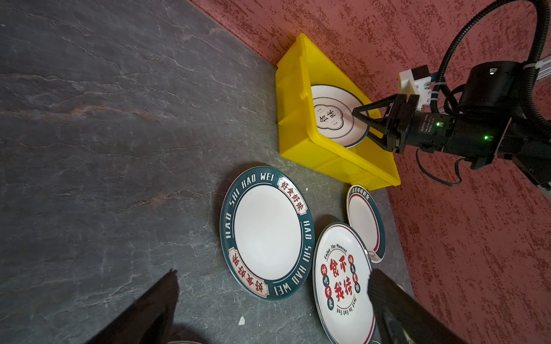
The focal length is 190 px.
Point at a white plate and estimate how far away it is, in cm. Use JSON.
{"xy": [362, 210], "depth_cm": 52.4}
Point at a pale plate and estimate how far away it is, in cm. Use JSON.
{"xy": [267, 224], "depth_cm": 30.2}
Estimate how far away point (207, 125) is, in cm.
29.7
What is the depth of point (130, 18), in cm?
27.1
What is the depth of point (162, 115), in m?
0.256
